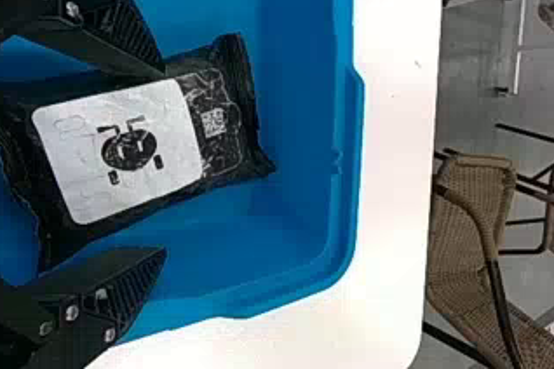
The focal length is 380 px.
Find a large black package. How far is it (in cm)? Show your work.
Location: (119, 145)
Edge pixels: (7, 180), (252, 81)
Size in the image = √((252 - 7)² + (180 - 81)²) = 264 px
Physical size ≈ 12.7 cm
Distance from the camera = focal length · physical size / size in the image = 380 · 12.7 / 264 = 18.3 cm
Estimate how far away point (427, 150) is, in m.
0.378
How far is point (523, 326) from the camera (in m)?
1.050
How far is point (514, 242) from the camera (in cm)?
218.2
